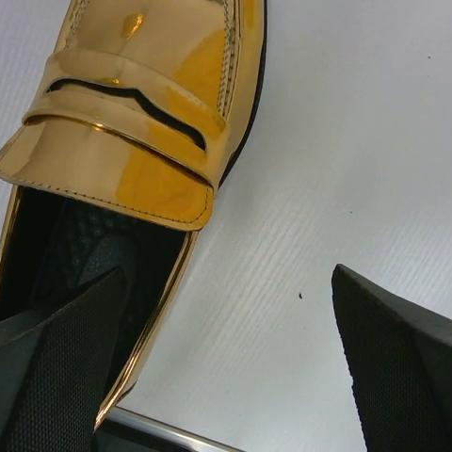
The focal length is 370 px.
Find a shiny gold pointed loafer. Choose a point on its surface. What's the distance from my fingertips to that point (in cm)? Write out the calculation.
Where the fingertips would meet: pixel (225, 273), depth ≈ 14.9 cm
Shiny gold pointed loafer: pixel (126, 145), depth ≈ 13.2 cm
Ahead = object depth - fingertip depth = 13.2 - 14.9 = -1.7 cm
Right of the fingertips ≈ -3.5 cm
Down from the fingertips ≈ -4.8 cm
Total distance = √(ahead² + right² + down²) = √((-1.7)² + (-3.5)² + (-4.8)²) = 6.2 cm
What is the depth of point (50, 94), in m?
0.134
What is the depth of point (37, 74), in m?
0.197
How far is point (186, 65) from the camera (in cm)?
15.1
